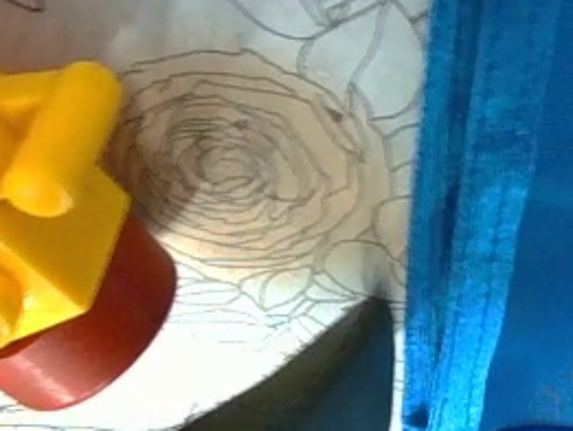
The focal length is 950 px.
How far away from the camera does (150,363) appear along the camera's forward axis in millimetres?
166

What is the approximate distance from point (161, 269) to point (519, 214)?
0.157ft

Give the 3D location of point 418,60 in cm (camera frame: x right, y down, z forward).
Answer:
(1.6, -1.9, 11.7)

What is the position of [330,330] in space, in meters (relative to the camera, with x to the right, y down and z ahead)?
(0.006, 0.015, 0.127)

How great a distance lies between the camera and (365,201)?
5.28 inches

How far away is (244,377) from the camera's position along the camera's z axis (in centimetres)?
16.6

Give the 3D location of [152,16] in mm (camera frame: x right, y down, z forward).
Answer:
(-15, -23, 118)

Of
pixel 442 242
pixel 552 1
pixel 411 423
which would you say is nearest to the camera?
pixel 552 1

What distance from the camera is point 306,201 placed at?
0.136 metres

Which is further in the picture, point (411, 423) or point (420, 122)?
point (411, 423)

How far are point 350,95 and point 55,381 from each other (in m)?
0.050

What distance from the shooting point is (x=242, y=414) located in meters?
0.100

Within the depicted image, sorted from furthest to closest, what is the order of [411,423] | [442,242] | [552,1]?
1. [411,423]
2. [442,242]
3. [552,1]

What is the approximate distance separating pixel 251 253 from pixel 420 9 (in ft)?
0.160

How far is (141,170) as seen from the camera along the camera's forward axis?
0.444ft

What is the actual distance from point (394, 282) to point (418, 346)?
0.012 metres

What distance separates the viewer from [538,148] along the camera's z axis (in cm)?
12.2

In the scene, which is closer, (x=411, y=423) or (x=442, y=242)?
(x=442, y=242)

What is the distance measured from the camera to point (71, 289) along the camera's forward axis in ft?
0.371

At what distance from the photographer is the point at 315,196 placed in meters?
0.135
